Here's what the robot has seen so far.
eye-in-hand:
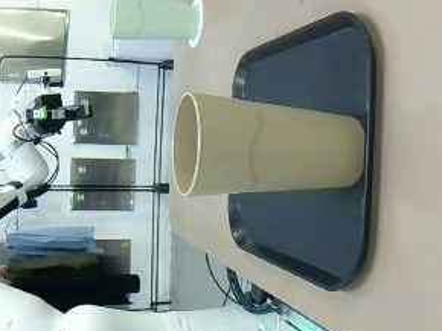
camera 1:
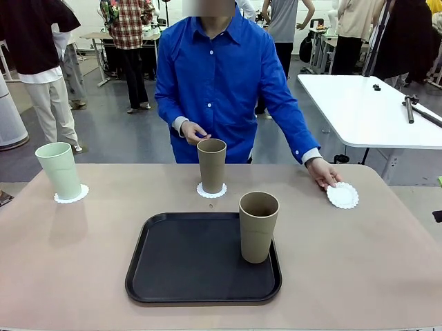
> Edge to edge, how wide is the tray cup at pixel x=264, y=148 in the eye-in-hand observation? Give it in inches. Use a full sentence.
In reality, the tray cup at pixel x=264, y=148 in the eye-in-hand observation is 2.8 inches wide.
